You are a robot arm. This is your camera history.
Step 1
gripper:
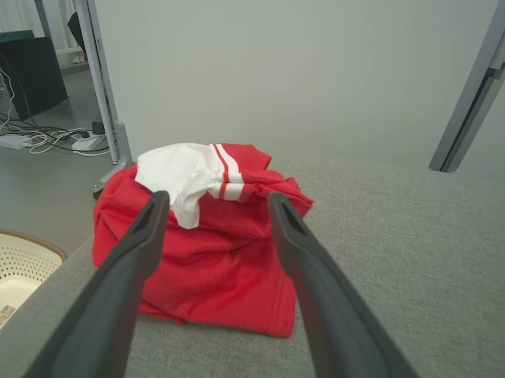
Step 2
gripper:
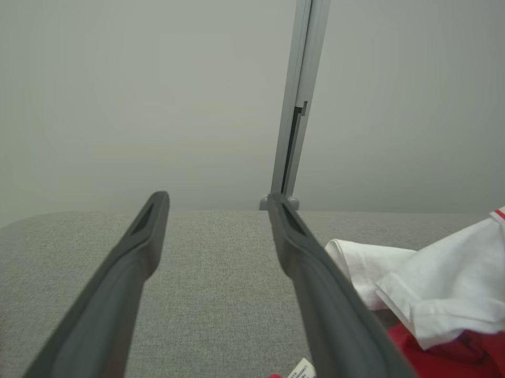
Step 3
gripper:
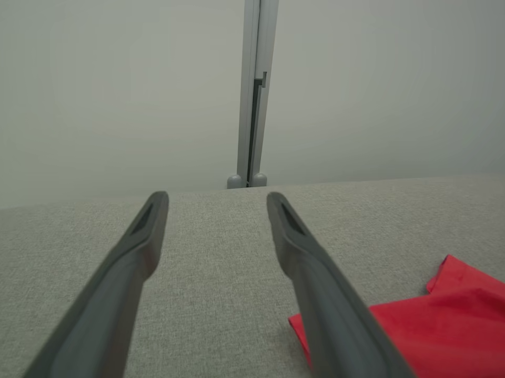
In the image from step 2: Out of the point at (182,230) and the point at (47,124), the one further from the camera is the point at (47,124).
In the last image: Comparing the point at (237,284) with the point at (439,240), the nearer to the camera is the point at (237,284).
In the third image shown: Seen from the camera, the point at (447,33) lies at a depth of 0.619 metres.
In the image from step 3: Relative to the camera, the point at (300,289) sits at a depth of 0.077 metres.
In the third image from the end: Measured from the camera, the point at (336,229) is 0.288 metres away.
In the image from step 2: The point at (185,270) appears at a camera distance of 0.294 metres.
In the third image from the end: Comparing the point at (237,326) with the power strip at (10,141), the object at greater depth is the power strip at (10,141).
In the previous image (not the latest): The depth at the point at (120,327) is 0.058 metres.
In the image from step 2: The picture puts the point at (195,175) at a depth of 0.678 metres.
